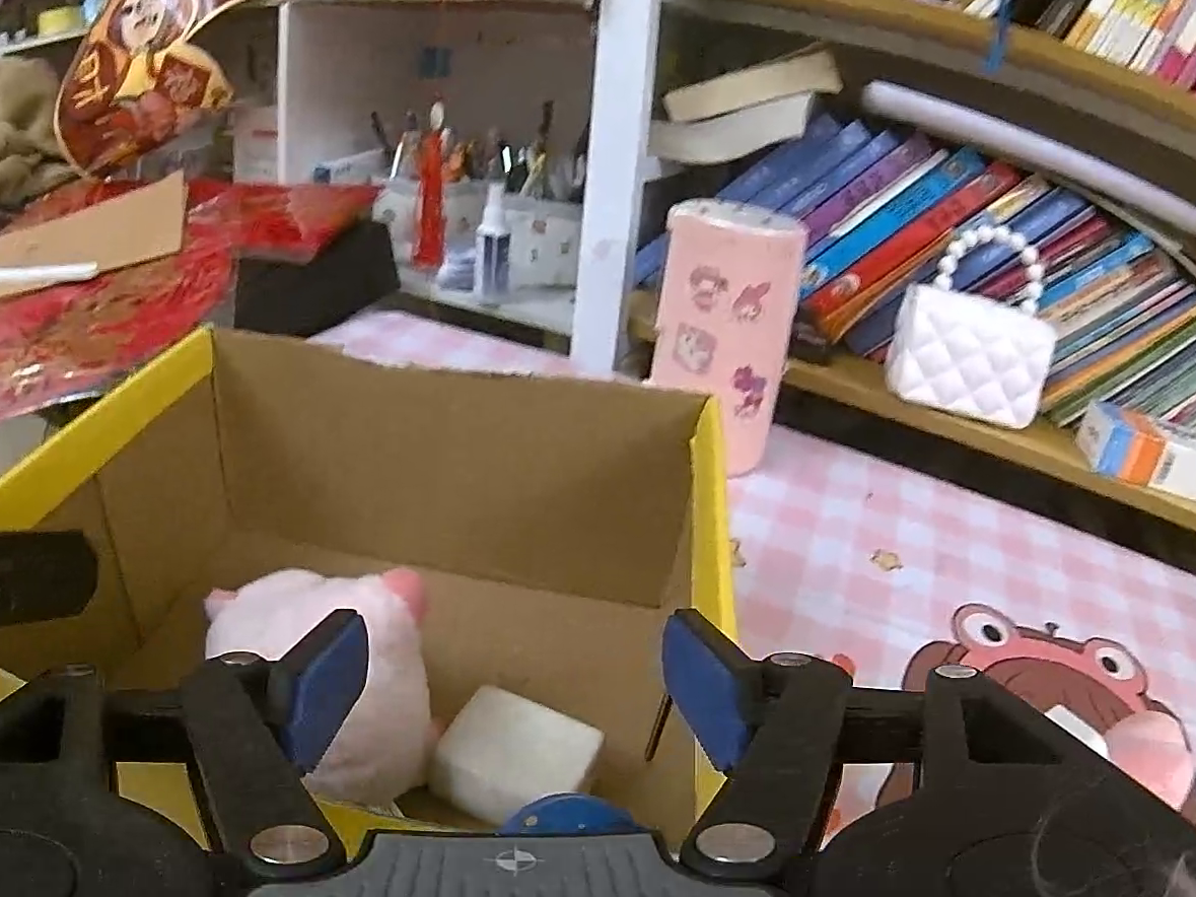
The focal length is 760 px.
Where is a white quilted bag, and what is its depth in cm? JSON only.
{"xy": [969, 352], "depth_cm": 46.5}
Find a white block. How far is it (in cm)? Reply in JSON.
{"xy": [518, 753], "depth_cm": 24.6}
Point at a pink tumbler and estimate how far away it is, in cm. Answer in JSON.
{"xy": [729, 328], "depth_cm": 42.4}
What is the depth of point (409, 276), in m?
0.759
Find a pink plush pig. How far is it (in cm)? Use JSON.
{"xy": [396, 699], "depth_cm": 22.8}
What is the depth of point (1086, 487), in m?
0.442
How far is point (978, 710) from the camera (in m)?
0.075
